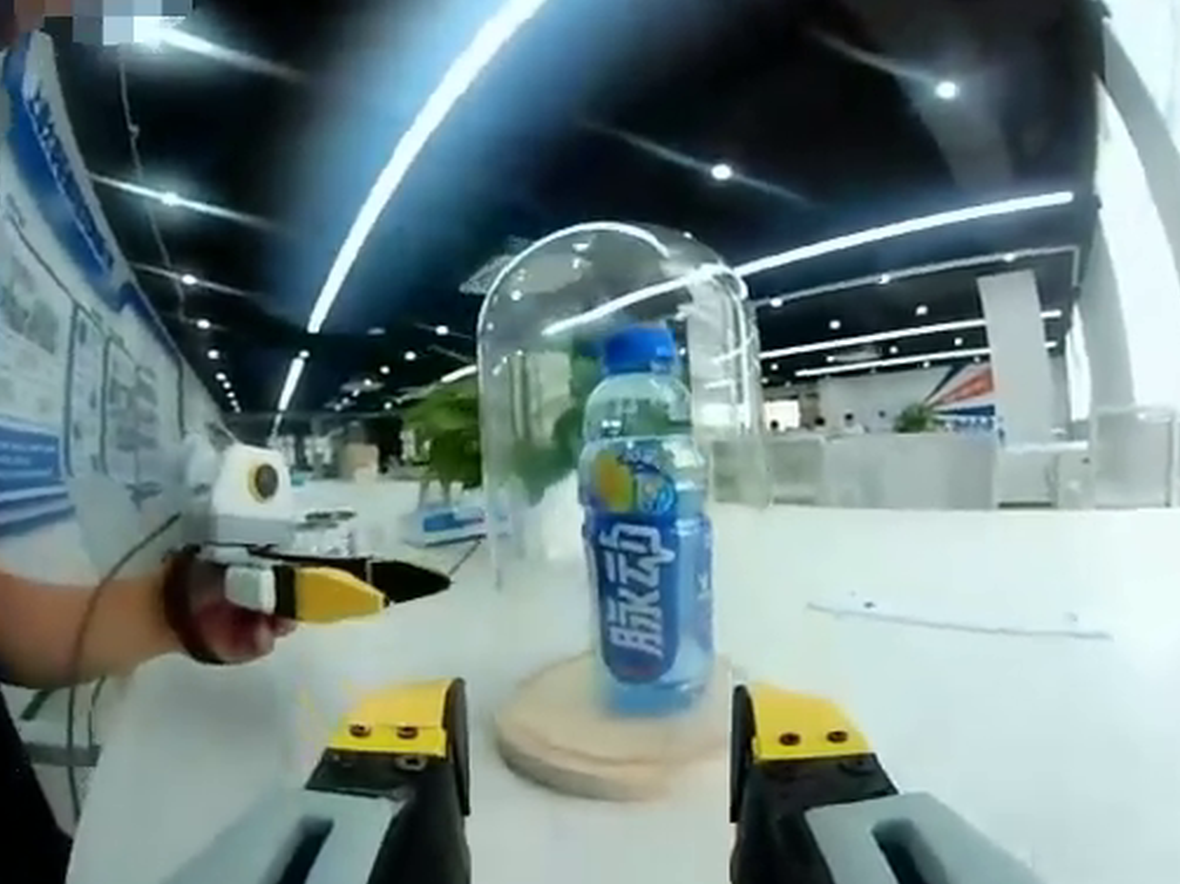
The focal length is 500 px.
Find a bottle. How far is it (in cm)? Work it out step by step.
Position in the image: (641, 467)
Edges: (586, 522), (708, 518)
Apparent size = sqrt((708 - 586)**2 + (522 - 518)**2) = 122 px
Actual size ~ 6.1 cm
Depth = focal length * actual size / apparent size = 500 * 6.1 / 122 = 25.0 cm
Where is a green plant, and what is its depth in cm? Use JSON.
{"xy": [918, 418], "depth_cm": 304.5}
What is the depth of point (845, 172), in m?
2.78
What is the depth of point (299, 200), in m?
2.72
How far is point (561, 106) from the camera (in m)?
2.36
